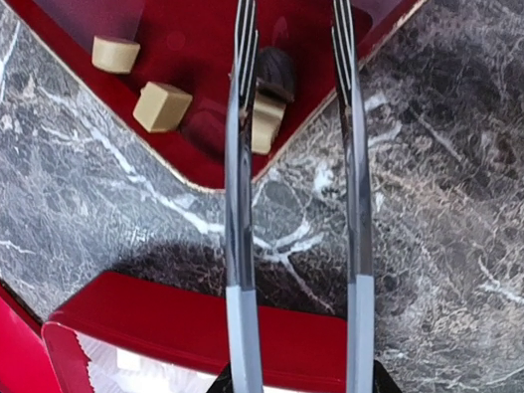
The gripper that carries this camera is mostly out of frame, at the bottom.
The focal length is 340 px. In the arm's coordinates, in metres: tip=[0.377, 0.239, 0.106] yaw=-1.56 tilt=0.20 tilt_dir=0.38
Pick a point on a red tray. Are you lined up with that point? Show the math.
Red tray: at (69, 3)
Spot straight below the gripper: (315, 257)
Error right in the picture ~ -0.146 m
Error up in the picture ~ 0.155 m
Picture right, in the arm's axes = (cos(yaw), sin(yaw)) = (cos(-1.56), sin(-1.56)) = (0.011, -1.000)
Picture up, in the arm's axes = (-sin(yaw), cos(yaw)) = (1.000, 0.011)
Move = error right * picture right + error up * picture up = -0.146 * (0.011, -1.000) + 0.155 * (1.000, 0.011) = (0.153, 0.148) m
New position = tip + move = (0.377, 0.239) + (0.153, 0.148) = (0.530, 0.387) m
Distance to move = sqrt(0.153**2 + 0.148**2) = 0.213 m
Lined up (within 0.02 m)? 0.213 >= 0.02, so no
